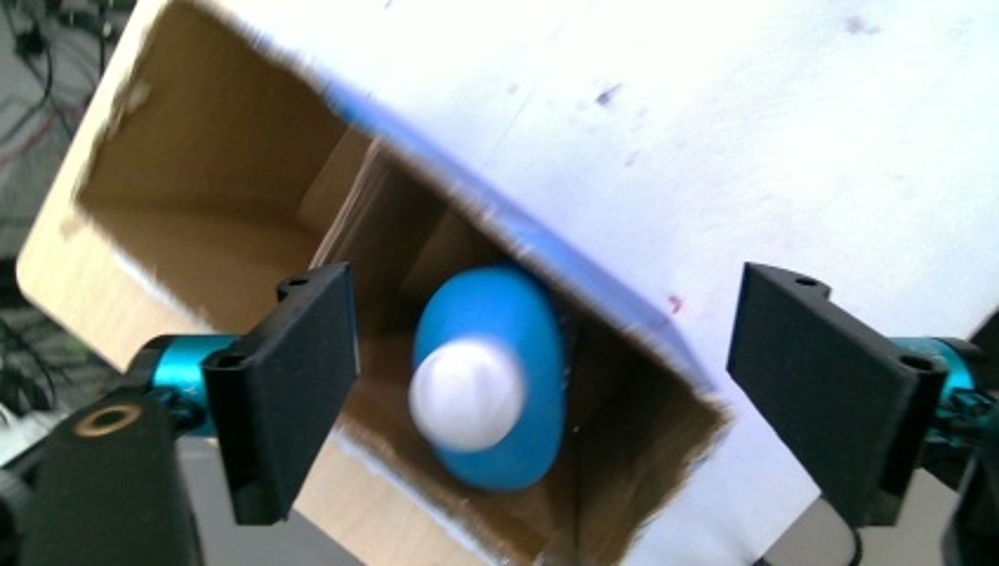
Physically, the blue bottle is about 80 mm in length.
